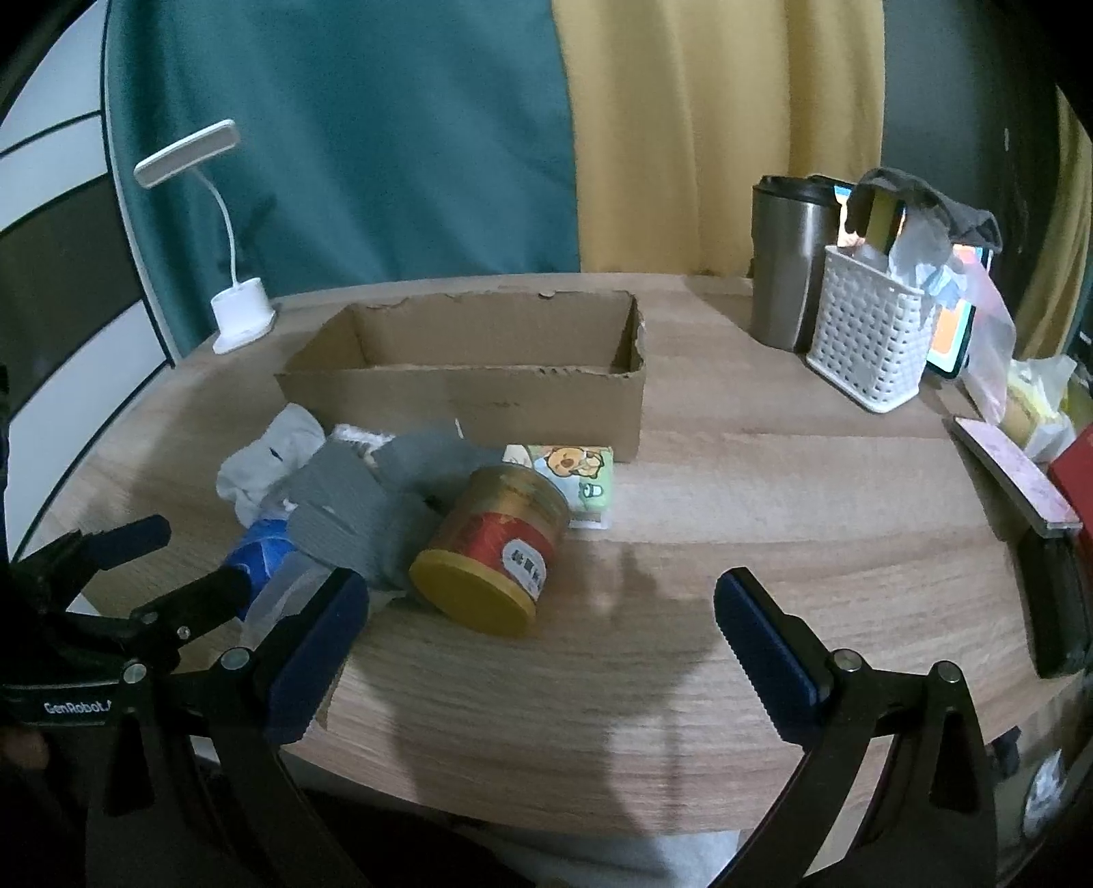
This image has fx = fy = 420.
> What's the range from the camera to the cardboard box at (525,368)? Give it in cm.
21.5 cm
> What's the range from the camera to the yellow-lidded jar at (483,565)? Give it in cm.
15.4 cm
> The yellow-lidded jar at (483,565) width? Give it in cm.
4.9 cm
